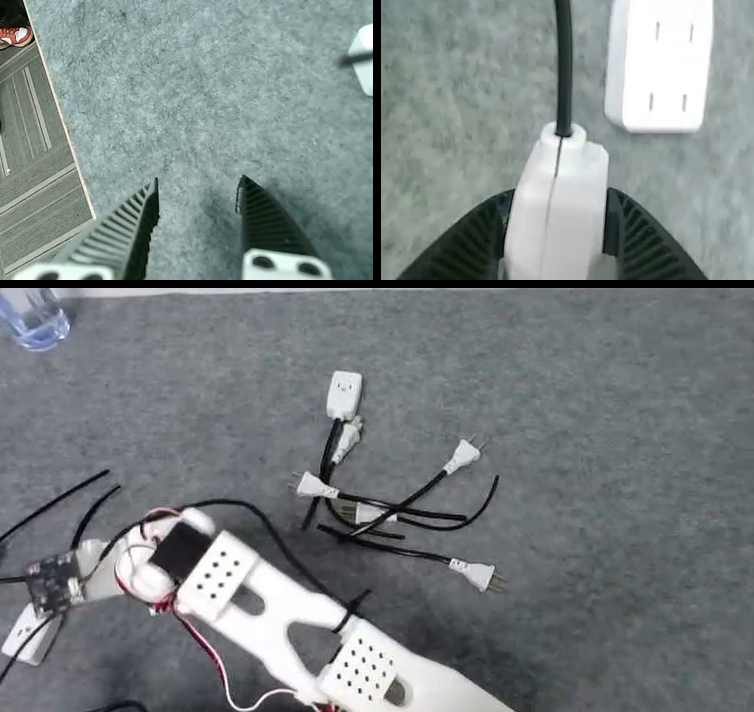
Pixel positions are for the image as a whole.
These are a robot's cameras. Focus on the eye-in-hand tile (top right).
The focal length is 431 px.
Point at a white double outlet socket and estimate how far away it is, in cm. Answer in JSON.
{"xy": [661, 52], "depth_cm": 13.8}
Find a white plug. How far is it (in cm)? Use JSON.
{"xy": [554, 228], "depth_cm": 11.4}
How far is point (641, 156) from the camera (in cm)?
16.3
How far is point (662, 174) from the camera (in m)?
0.167
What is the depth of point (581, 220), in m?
0.115
